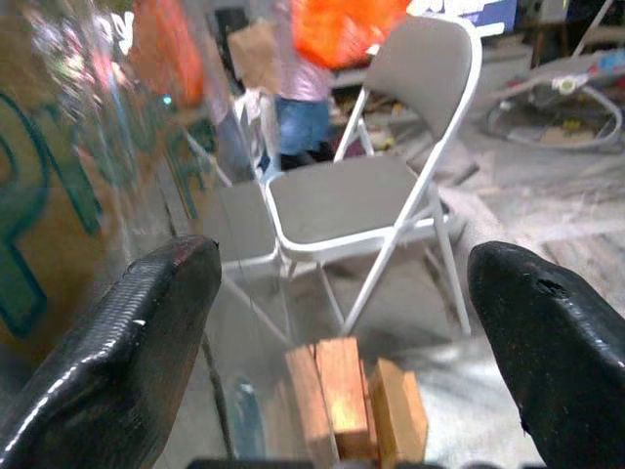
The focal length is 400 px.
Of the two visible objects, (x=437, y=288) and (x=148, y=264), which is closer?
(x=148, y=264)

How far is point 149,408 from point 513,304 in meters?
0.072

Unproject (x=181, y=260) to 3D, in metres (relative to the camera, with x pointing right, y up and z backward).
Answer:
(-0.027, -0.005, -0.079)

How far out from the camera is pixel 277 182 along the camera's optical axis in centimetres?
97.7

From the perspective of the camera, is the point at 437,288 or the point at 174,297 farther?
the point at 437,288

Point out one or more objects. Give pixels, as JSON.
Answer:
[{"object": "person", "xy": [298, 99]}]

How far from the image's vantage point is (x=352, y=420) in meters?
0.686

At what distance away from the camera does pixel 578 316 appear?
0.211ft

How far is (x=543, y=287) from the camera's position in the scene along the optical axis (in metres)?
0.073

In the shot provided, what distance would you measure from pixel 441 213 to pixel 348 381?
36.7 centimetres

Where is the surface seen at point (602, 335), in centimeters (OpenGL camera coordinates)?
(4.4, -1.6, -6.0)

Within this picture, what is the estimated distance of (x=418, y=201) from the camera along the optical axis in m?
0.739

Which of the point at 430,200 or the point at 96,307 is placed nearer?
the point at 96,307

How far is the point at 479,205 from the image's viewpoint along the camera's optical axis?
140.6 centimetres

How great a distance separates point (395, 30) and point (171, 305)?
94.8 centimetres

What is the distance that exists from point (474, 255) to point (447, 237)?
0.731 meters

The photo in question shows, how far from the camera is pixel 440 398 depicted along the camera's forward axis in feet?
2.860

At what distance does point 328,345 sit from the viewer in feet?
2.668
